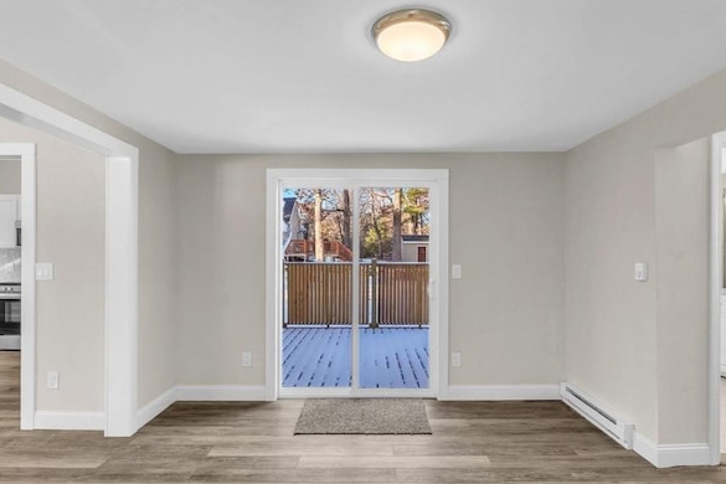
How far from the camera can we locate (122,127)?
3.14 m

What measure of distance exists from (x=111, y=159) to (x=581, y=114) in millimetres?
3358

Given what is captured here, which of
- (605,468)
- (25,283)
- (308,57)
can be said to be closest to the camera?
(308,57)

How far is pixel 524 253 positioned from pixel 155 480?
11.0 ft

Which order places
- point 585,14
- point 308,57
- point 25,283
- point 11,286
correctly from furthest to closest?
point 11,286
point 25,283
point 308,57
point 585,14

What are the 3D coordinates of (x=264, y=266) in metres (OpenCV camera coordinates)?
(-0.91, 0.23, 3.98)

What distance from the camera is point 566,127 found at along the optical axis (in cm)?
314

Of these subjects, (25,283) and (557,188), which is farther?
(557,188)

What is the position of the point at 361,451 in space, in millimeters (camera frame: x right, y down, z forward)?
(-7, 1440, 2905)

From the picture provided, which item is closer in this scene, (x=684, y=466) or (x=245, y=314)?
(x=684, y=466)

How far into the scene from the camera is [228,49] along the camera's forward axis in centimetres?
196

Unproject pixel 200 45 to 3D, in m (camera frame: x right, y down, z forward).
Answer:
(-0.72, -0.87, 1.93)

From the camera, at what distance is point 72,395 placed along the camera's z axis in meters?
3.27

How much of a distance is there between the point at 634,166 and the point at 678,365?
1331 mm

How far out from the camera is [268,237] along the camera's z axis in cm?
398

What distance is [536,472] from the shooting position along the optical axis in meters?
2.59

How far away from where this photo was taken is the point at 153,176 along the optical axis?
11.7 ft

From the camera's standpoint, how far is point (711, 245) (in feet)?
8.68

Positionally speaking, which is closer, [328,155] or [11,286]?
[328,155]

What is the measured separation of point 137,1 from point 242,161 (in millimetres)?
2437

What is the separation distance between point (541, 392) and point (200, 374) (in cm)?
316

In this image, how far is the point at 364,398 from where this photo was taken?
3917 millimetres

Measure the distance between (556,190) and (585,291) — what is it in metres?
0.97
